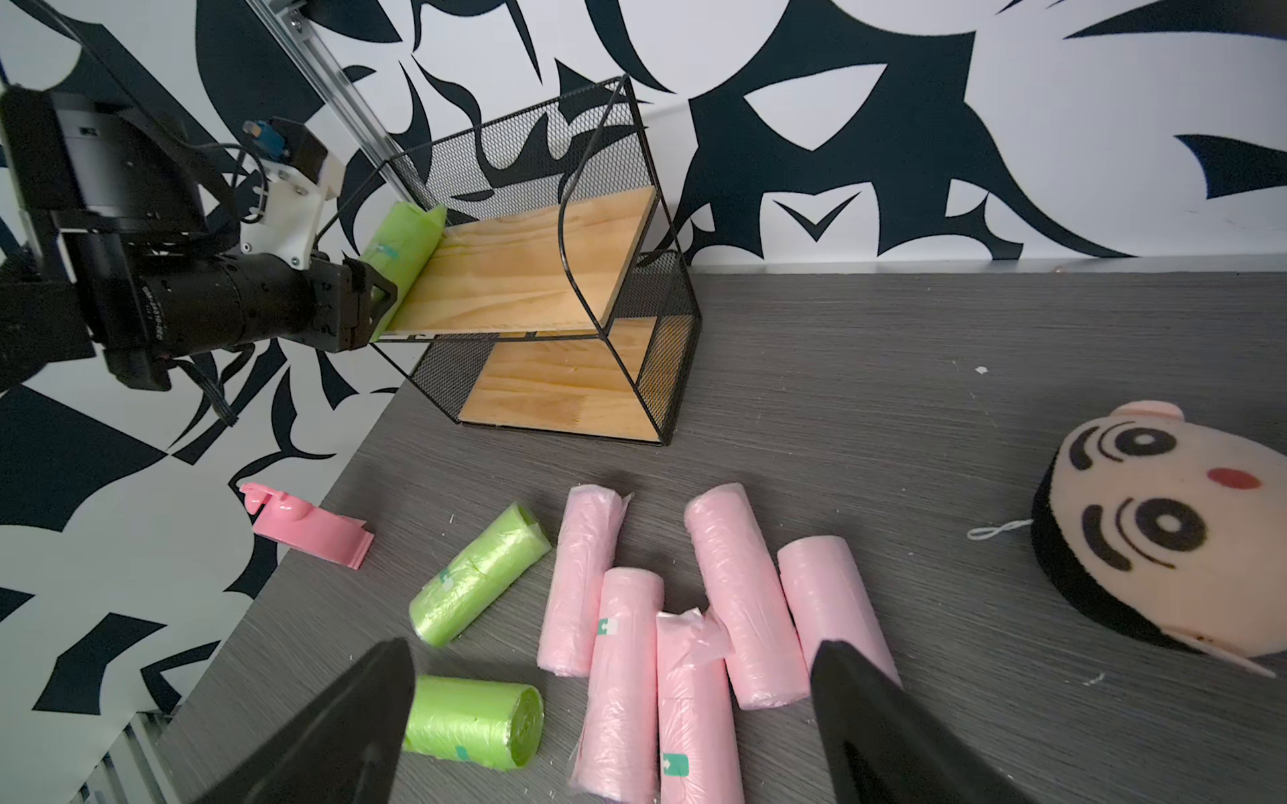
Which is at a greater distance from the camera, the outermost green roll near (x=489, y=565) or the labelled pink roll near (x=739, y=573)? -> the outermost green roll
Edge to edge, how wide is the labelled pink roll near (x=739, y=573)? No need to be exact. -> approx. 5 cm
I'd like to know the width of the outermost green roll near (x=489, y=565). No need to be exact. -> approx. 5 cm
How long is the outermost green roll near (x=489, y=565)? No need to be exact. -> approx. 14 cm
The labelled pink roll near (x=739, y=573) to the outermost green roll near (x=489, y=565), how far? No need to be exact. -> approx. 22 cm
